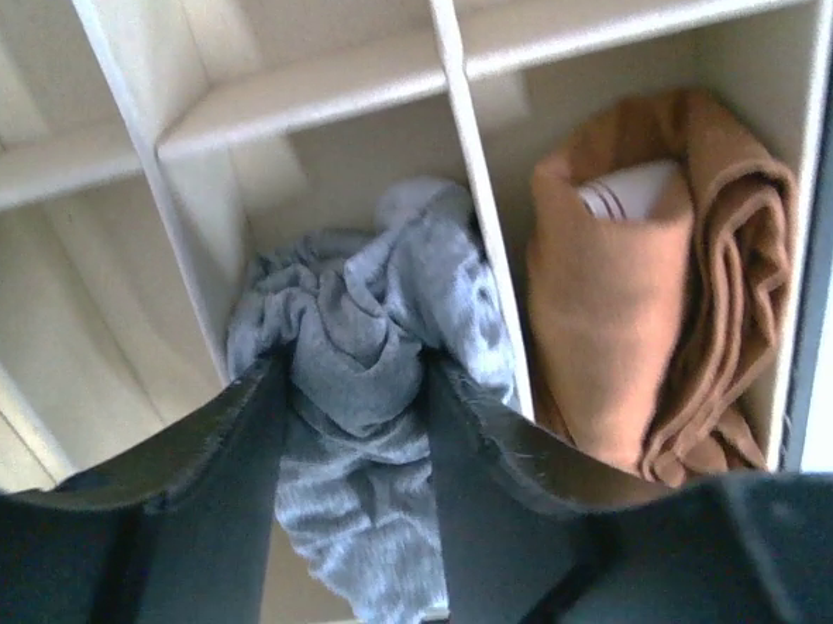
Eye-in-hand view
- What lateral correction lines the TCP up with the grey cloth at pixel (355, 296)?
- 0.1 centimetres right or so.
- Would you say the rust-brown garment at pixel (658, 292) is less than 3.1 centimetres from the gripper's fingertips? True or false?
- false
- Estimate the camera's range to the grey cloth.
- Its depth is about 12.6 centimetres.
